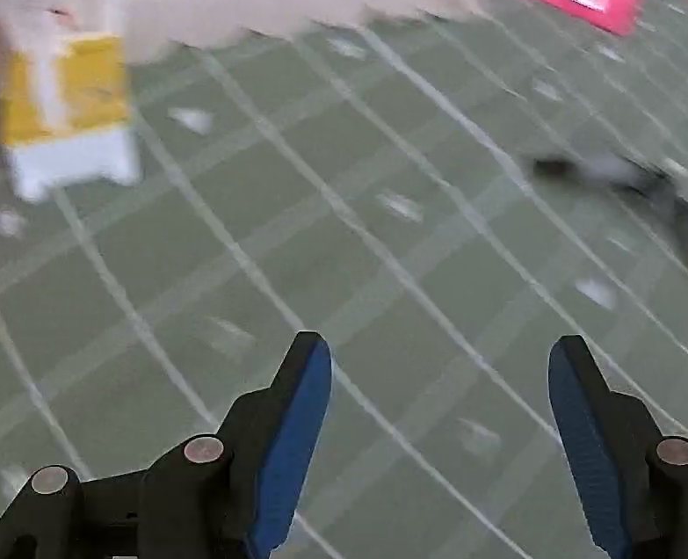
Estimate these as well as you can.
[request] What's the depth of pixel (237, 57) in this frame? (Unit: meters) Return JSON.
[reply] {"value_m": 0.258}
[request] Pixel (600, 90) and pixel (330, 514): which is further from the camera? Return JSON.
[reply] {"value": "pixel (600, 90)"}
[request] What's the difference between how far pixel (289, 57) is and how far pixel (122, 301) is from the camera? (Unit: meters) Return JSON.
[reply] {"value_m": 0.070}
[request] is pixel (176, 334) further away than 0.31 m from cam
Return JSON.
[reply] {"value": false}
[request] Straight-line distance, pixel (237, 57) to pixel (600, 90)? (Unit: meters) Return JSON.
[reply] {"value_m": 0.240}
